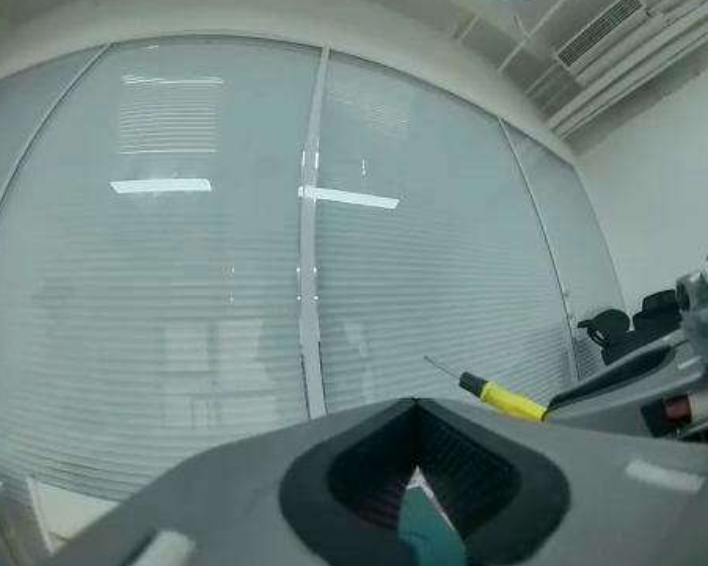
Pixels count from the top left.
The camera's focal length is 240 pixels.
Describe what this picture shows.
A wide-angle view from a gripper shows a yellow and black screwdriver sticking out near its grey jaws, with large glass panels and closed blinds behind, and dark chairs off to the right.

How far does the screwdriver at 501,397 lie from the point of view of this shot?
Around 13 centimeters.

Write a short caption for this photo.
A gripper's view of a screwdriver in a room with glass partitions.

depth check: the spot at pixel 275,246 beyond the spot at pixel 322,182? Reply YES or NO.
NO.

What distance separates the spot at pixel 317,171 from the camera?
Looks like 64 centimeters.

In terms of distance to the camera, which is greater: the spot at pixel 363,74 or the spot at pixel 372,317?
The spot at pixel 363,74 is further away.

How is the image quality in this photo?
The photo is a bit soft and has strong fisheye distortion, with a slight greenish tint.

